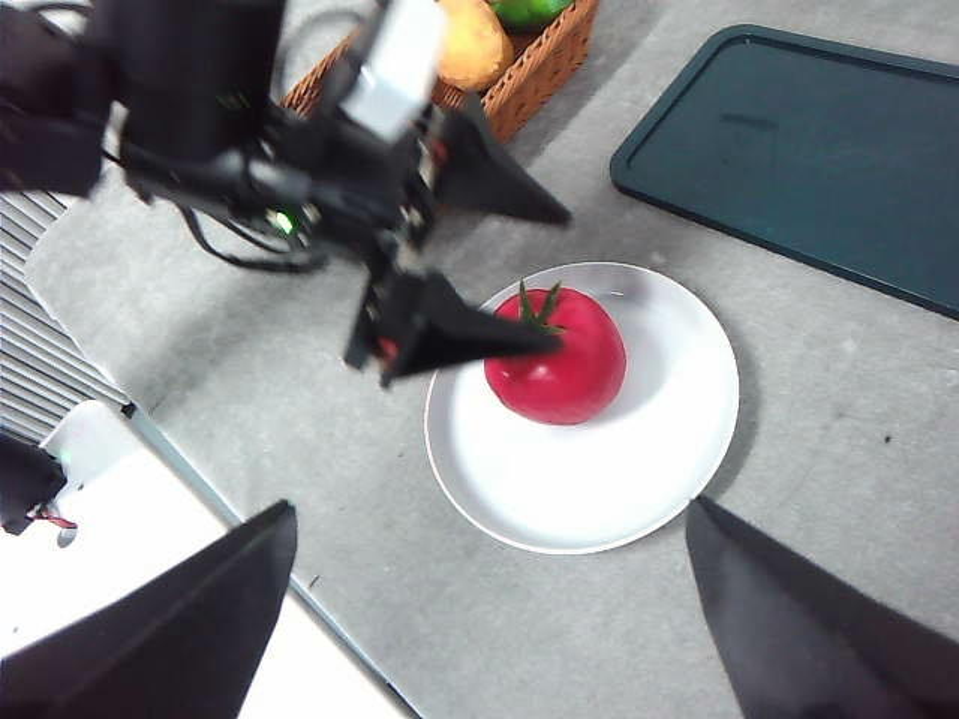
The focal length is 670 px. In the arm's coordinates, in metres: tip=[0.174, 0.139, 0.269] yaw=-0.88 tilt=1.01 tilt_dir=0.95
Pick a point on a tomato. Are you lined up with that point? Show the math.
Tomato: at (558, 361)
Where the gripper would land if lowered straight down: (692, 700)
Gap right in the image ≈ -0.033 m
Gap up in the image ≈ 0.150 m
Image right, in the arm's axes = (cos(yaw), sin(yaw)) = (cos(-0.88), sin(-0.88)) = (0.637, -0.771)
Image up, in the arm's axes = (-sin(yaw), cos(yaw)) = (0.771, 0.637)
Move = gap right * image right + gap up * image up = -0.033 * (0.637, -0.771) + 0.150 * (0.771, 0.637) = (0.095, 0.121) m
Target = tip + move = (0.174, 0.139) + (0.095, 0.121) = (0.269, 0.260) m
Distance to move = sqrt(0.095^2 + 0.121^2) = 0.154 m
Lined up (within 0.02 m)? 0.154 >= 0.02, so no
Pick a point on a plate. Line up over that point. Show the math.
Plate: at (660, 451)
Where the gripper would land if lowered straight down: (692, 700)
Gap right in the image ≈ 0.003 m
Gap up in the image ≈ 0.120 m
Image right, in the arm's axes = (cos(yaw), sin(yaw)) = (cos(-0.88), sin(-0.88)) = (0.637, -0.771)
Image up, in the arm's axes = (-sin(yaw), cos(yaw)) = (0.771, 0.637)
Move = gap right * image right + gap up * image up = 0.003 * (0.637, -0.771) + 0.120 * (0.771, 0.637) = (0.094, 0.074) m
Target = tip + move = (0.174, 0.139) + (0.094, 0.074) = (0.268, 0.213) m
Distance to move = sqrt(0.094^2 + 0.074^2) = 0.120 m
Lined up before the move (within 0.02 m)? 0.120 >= 0.02, so no
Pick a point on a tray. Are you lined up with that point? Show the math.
Tray: at (817, 150)
Where the gripper would land if lowered straight down: (692, 700)
Gap right in the image ≈ 0.128 m
Gap up in the image ≈ 0.304 m
Image right, in the arm's axes = (cos(yaw), sin(yaw)) = (cos(-0.88), sin(-0.88)) = (0.637, -0.771)
Image up, in the arm's axes = (-sin(yaw), cos(yaw)) = (0.771, 0.637)
Move = gap right * image right + gap up * image up = 0.128 * (0.637, -0.771) + 0.304 * (0.771, 0.637) = (0.316, 0.095) m
Target = tip + move = (0.174, 0.139) + (0.316, 0.095) = (0.490, 0.234) m
Distance to move = sqrt(0.316^2 + 0.095^2) = 0.330 m
Lined up (within 0.02 m)? 0.330 >= 0.02, so no
